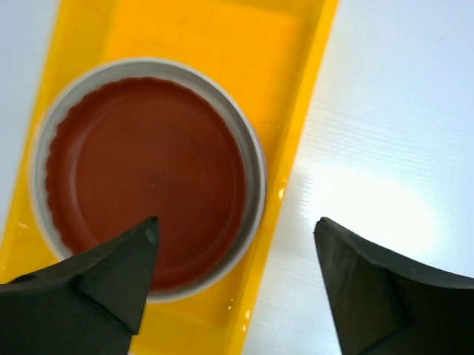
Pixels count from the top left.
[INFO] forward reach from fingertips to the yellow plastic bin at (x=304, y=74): 5.6 in
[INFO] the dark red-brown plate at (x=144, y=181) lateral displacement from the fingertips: left 3.2 in
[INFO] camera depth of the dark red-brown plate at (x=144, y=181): 9.9 in
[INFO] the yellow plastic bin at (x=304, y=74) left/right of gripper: right
